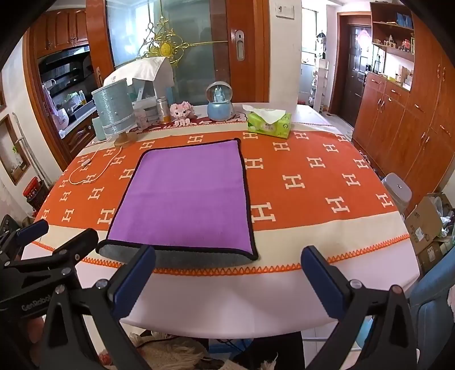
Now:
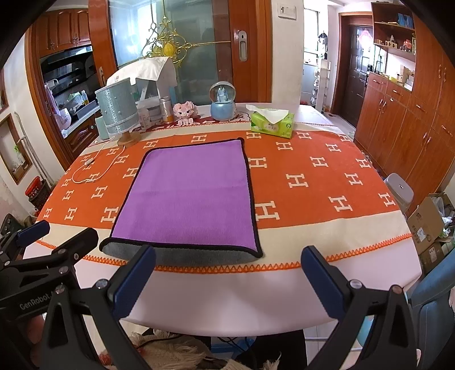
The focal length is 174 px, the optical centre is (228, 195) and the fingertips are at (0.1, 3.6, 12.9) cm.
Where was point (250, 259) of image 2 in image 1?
[246, 261]
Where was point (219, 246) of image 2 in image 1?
[215, 248]
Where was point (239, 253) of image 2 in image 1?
[234, 256]
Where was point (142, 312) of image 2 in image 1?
[141, 314]
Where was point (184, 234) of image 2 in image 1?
[181, 236]
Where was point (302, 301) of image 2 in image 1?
[299, 303]
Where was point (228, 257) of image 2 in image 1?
[223, 259]
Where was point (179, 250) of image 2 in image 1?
[175, 253]
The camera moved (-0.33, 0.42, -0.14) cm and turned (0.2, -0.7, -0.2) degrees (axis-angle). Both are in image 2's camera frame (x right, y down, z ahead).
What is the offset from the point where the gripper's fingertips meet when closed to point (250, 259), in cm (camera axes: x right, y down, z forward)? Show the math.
Same point in image 1: (246, 261)
Lens distortion: small
Without the rotation = (246, 261) rotated by (-0.2, 0.7, 0.2) degrees = (248, 262)
Disparity in y = 262 - 259 = 3 px, too small to triangulate
Depth by eye ~ 24.8 cm
Right of the camera ~ 3.4 cm
Down from the camera ~ 9.5 cm
Offset = (right, down, depth) - fingertips = (3.4, 9.5, 24.8) - (0.1, 3.6, 12.9) = (3.3, 5.9, 11.9) cm
Would closing now pinch that exact spot? no
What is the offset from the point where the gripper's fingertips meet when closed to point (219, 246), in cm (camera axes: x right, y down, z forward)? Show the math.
Same point in image 1: (215, 248)
Lens distortion: small
Without the rotation = (215, 248) rotated by (-0.2, 0.7, 0.2) degrees = (217, 249)
Disparity in y = 249 - 246 = 3 px, too small to triangulate
Depth by eye ~ 24.9 cm
Right of the camera = (x - centre x) * depth / focal length = (219 - 228) * 24.9 / 174 = -1.3 cm
Down from the camera = (y - centre y) * depth / focal length = (246 - 195) * 24.9 / 174 = 7.3 cm
Offset = (right, down, depth) - fingertips = (-1.3, 7.3, 24.9) - (0.1, 3.6, 12.9) = (-1.4, 3.7, 12.0) cm
Would closing now pinch that exact spot? no
